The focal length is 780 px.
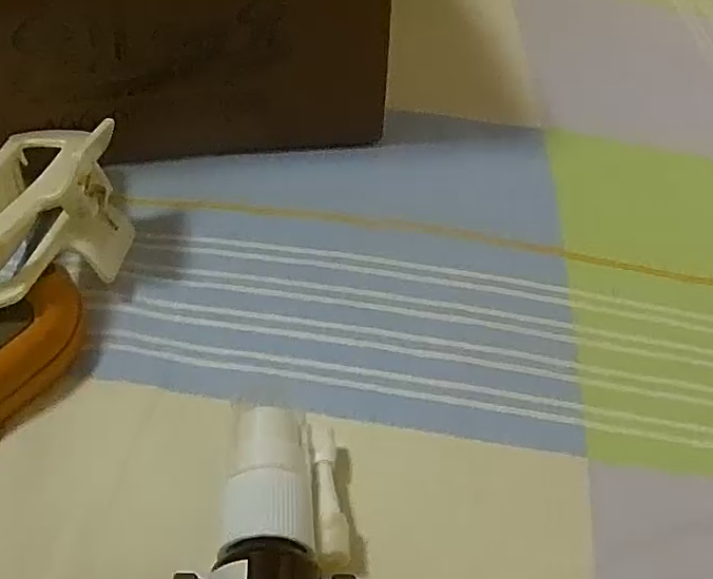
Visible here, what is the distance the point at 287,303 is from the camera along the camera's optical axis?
230mm

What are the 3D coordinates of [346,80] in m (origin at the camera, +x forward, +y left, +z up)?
(0.263, 0.002, 0.071)

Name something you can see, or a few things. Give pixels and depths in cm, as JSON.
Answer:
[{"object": "checked bedcover", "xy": [686, 310], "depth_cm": 23.6}, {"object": "clip", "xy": [11, 225], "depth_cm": 19.0}, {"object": "dark spray bottle", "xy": [261, 500], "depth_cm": 14.3}]

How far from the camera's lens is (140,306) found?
227 mm

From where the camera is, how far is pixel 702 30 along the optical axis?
0.382 metres

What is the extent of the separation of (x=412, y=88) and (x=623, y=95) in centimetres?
9.3

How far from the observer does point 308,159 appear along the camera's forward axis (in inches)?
10.97

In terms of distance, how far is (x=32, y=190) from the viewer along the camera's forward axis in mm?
207

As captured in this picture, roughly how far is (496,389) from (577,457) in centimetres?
2.9

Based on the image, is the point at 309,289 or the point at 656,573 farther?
the point at 309,289

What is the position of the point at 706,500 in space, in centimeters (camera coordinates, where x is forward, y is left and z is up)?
(18.8, -9.3, -5.2)

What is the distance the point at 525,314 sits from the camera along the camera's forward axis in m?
0.231

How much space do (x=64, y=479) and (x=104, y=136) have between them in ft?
0.336

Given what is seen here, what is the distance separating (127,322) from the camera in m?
0.222

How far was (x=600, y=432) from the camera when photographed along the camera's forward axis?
0.664 ft

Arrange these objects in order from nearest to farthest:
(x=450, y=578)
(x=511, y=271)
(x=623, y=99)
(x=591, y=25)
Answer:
(x=450, y=578)
(x=511, y=271)
(x=623, y=99)
(x=591, y=25)

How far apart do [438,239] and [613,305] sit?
2.32 inches

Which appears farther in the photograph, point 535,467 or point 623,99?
point 623,99
